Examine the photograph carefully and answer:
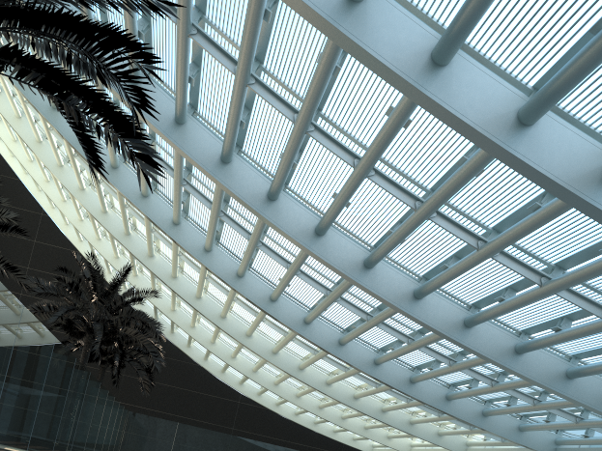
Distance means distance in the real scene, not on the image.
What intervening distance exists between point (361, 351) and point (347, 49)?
12386mm

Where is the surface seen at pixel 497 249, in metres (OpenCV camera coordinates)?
(2.42, 0.31, 10.66)

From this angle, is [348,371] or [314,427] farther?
[314,427]

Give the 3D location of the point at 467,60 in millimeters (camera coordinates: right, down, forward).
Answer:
(1500, -1459, 8166)

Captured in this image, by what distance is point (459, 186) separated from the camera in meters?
9.81

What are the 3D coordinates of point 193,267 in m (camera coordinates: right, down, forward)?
(-2.89, 1.11, 22.82)

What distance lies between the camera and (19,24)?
901 cm

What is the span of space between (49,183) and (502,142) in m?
26.4

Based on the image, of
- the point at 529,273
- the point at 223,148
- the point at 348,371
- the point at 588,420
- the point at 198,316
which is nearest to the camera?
the point at 529,273

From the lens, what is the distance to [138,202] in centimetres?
1981

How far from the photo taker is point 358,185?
11442 millimetres

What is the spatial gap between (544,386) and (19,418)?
8.36m

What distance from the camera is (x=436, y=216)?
439 inches

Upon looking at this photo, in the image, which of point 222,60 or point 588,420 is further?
point 588,420

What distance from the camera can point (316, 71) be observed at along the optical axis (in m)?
9.64

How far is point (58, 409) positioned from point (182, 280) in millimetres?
11499

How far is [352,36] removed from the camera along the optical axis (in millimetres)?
8053

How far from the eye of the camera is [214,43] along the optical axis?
11263 mm

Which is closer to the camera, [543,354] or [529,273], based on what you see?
[529,273]

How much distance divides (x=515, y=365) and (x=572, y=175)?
650cm

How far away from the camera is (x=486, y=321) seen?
43.4 ft

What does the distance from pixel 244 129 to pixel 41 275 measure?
87.3ft

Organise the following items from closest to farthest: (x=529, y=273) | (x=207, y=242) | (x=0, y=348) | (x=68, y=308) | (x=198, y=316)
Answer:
1. (x=0, y=348)
2. (x=529, y=273)
3. (x=207, y=242)
4. (x=68, y=308)
5. (x=198, y=316)
